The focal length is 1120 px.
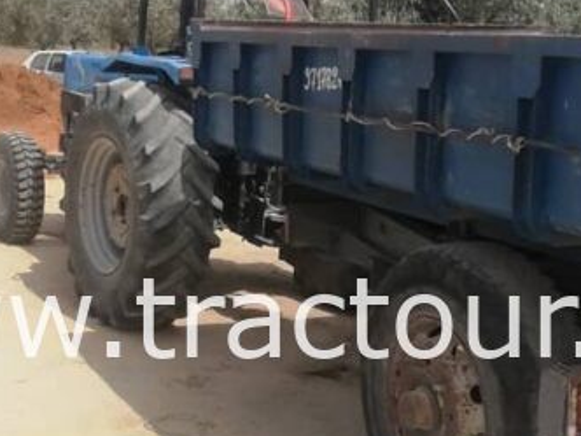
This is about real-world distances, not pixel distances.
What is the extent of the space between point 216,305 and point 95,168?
1.18 meters

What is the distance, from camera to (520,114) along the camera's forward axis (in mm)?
3584

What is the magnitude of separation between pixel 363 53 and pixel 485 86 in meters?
0.79

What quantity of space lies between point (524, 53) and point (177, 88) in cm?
375

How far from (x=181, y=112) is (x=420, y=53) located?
104 inches

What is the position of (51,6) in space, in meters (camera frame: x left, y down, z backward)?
(7.62, -6.75, -35.48)

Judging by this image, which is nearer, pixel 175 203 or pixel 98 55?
pixel 175 203

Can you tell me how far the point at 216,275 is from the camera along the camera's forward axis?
27.1 ft

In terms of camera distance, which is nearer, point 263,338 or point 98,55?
point 263,338

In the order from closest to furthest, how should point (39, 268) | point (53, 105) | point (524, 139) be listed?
point (524, 139)
point (39, 268)
point (53, 105)

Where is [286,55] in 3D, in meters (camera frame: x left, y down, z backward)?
(0.02, -0.73, -5.03)

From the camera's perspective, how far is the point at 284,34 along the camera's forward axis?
5059mm

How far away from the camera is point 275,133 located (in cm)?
524

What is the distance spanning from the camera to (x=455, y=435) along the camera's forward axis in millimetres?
3911

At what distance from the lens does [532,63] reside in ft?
11.4

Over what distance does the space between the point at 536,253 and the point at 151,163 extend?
8.84 feet

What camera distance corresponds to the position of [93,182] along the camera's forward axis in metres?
7.15

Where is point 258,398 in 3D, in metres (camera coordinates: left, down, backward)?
(0.16, 0.90, -5.62)

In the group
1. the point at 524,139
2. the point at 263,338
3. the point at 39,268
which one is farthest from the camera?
the point at 39,268

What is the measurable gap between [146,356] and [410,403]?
2.49m

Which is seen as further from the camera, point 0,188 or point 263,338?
point 0,188

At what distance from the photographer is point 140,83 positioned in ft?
21.9

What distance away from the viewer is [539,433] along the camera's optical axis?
3458 millimetres
